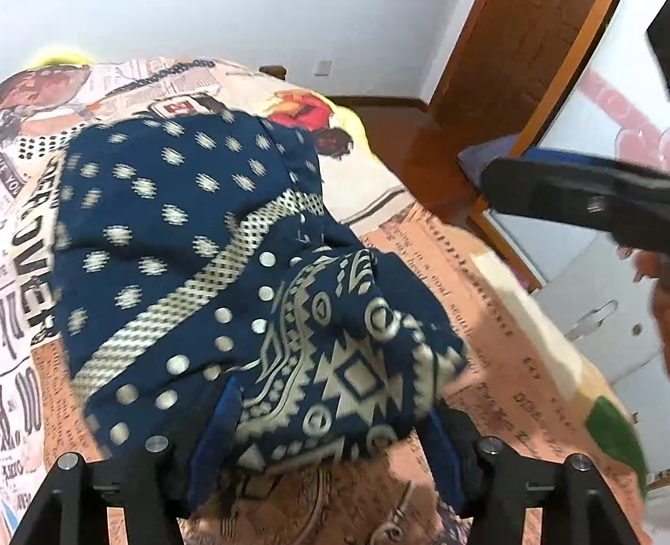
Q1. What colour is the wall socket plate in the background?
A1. The wall socket plate is white.

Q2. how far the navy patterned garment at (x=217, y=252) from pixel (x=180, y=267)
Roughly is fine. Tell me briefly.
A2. roughly 20 millimeters

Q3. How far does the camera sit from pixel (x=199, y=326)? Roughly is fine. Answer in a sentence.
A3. Pixel (x=199, y=326) sits about 135 millimeters away.

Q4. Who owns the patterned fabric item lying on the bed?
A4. I can't tell who owns it from the photo.

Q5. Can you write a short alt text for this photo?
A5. Black gripper jaws hold the edge of a folded, patterned navy cloth on a bed with a printed cover.

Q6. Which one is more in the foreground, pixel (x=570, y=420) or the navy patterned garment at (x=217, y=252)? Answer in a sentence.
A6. The navy patterned garment at (x=217, y=252) is closer to the camera.

